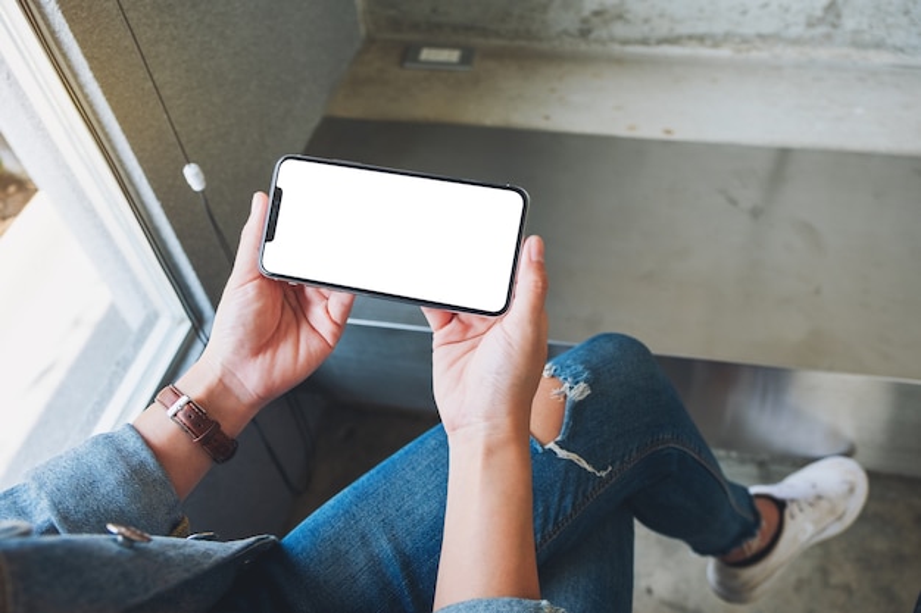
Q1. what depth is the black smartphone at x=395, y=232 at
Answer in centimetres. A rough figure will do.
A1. Approx. 63 cm.

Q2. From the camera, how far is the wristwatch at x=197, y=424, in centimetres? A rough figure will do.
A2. Approx. 62 cm.

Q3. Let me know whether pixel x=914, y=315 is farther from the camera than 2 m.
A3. No.

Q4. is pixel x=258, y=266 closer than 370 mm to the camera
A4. No.

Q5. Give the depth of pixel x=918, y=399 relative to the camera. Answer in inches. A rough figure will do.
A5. Approx. 32 in.

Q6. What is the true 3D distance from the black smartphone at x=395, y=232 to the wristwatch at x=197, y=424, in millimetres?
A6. Approx. 171 mm.

